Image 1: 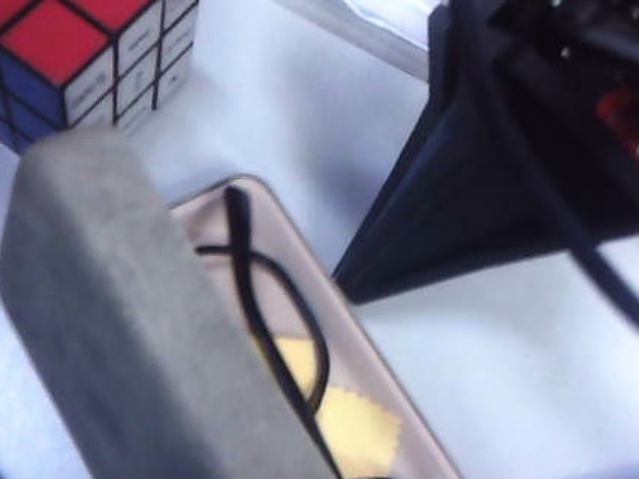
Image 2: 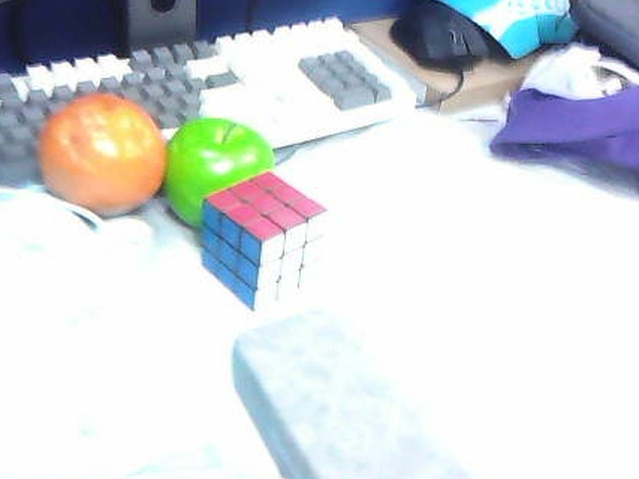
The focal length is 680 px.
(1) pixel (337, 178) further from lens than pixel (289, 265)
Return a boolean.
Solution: true
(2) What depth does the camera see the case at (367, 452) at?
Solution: around 311 mm
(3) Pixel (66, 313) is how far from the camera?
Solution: around 348 mm
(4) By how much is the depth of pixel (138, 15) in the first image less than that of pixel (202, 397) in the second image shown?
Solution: 210 mm
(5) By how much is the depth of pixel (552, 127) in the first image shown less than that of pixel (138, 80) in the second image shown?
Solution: 400 mm
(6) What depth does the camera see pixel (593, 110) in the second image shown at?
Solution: around 533 mm
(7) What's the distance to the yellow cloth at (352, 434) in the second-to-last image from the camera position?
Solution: around 193 mm
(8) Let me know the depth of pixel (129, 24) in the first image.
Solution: around 157 mm
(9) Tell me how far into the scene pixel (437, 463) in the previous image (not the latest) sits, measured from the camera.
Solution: around 199 mm
